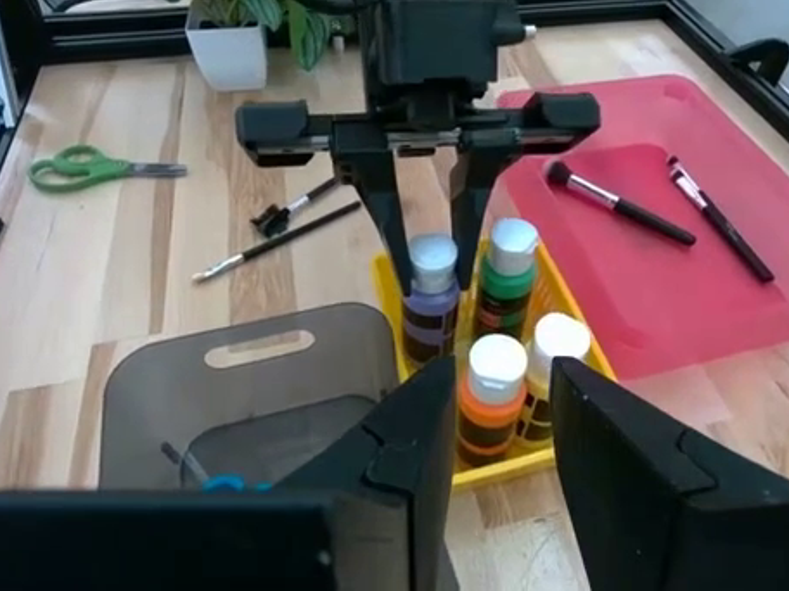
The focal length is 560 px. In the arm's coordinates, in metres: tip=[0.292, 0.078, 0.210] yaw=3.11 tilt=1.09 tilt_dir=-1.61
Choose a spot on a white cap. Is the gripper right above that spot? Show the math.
White cap: pixel (495, 358)
Where the gripper would land: below the picture
Offset right in the picture ≈ 0.013 m
Offset up in the picture ≈ 0.088 m
Picture right, in the arm's axes = (cos(yaw), sin(yaw)) = (cos(3.11), sin(3.11)) = (-1.000, 0.032)
Picture up, in the arm's axes = (-sin(yaw), cos(yaw)) = (-0.032, -1.000)
Move = offset right × picture right + offset up × picture up = 0.013 × (-1.000, 0.032) + 0.088 × (-0.032, -1.000) = (-0.016, -0.088) m
Goal = tip + move = (0.292, 0.078) + (-0.016, -0.088) = (0.276, -0.010) m
Length of the move = √((-0.016)² + (-0.088)²) = 0.089 m
Lined up (within 0.02 m)? 0.089 ≥ 0.02, so no
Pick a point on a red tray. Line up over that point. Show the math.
Red tray: pixel (680, 311)
Where the gripper would land: below the picture
Offset right in the picture ≈ 0.165 m
Offset up in the picture ≈ 0.203 m
Picture right, in the arm's axes = (cos(yaw), sin(yaw)) = (cos(3.11), sin(3.11)) = (-1.000, 0.032)
Picture up, in the arm's axes = (-sin(yaw), cos(yaw)) = (-0.032, -1.000)
Move = offset right × picture right + offset up × picture up = 0.165 × (-1.000, 0.032) + 0.203 × (-0.032, -1.000) = (-0.171, -0.198) m
Goal = tip + move = (0.292, 0.078) + (-0.171, -0.198) = (0.121, -0.120) m
Length of the move = √((-0.171)² + (-0.198)²) = 0.262 m
Lined up before the move (within 0.02 m)? 0.262 ≥ 0.02, so no
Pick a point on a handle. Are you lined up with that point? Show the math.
Handle: pixel (642, 216)
Where the gripper would land: below the picture
Offset right in the picture ≈ 0.151 m
Offset up in the picture ≈ 0.292 m
Picture right, in the arm's axes = (cos(yaw), sin(yaw)) = (cos(3.11), sin(3.11)) = (-1.000, 0.032)
Picture up, in the arm's axes = (-sin(yaw), cos(yaw)) = (-0.032, -1.000)
Move = offset right × picture right + offset up × picture up = 0.151 × (-1.000, 0.032) + 0.292 × (-0.032, -1.000) = (-0.160, -0.287) m
Goal = tip + move = (0.292, 0.078) + (-0.160, -0.287) = (0.132, -0.209) m
Length of the move = √((-0.160)² + (-0.287)²) = 0.329 m
Lined up (within 0.02 m)? 0.329 ≥ 0.02, so no
